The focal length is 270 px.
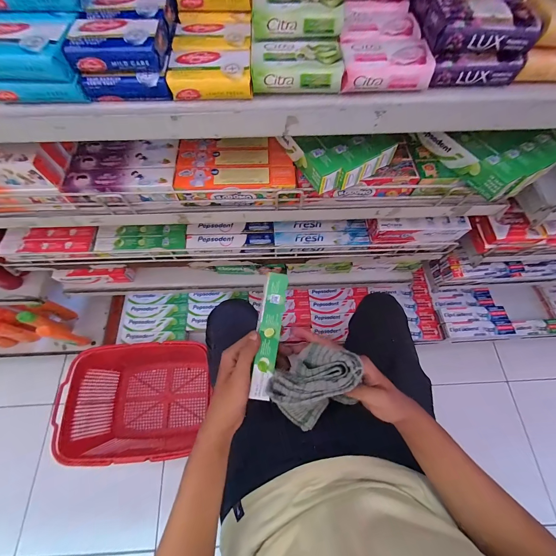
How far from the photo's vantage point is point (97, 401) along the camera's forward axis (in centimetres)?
81.6

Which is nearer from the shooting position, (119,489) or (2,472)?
(119,489)

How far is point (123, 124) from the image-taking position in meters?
0.264

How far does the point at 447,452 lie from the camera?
0.333 m

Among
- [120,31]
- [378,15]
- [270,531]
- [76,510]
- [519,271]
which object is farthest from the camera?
[76,510]

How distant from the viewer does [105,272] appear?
0.624 meters

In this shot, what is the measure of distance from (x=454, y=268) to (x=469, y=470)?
16.07 inches

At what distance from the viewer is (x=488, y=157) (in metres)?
0.322

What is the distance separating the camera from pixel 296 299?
0.897 meters

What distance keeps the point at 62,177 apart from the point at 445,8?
1.494 feet

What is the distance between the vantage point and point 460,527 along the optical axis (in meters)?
0.331

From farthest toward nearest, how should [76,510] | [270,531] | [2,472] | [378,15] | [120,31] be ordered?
1. [2,472]
2. [76,510]
3. [270,531]
4. [378,15]
5. [120,31]

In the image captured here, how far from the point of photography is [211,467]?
30.9 centimetres

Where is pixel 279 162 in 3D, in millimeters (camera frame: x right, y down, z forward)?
(3, -158, 363)

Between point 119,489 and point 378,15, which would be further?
point 119,489

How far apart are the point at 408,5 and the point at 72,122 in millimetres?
364

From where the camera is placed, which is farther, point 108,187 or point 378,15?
point 108,187

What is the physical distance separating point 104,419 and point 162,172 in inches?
33.39

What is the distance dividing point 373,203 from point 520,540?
17.21 inches

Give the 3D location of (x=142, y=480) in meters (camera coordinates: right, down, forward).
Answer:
(-0.457, 0.680, 0.892)

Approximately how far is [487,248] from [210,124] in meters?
0.534

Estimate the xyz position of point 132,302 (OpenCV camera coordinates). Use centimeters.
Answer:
(-48.3, 8.0, 88.0)

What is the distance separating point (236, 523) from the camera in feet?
1.187
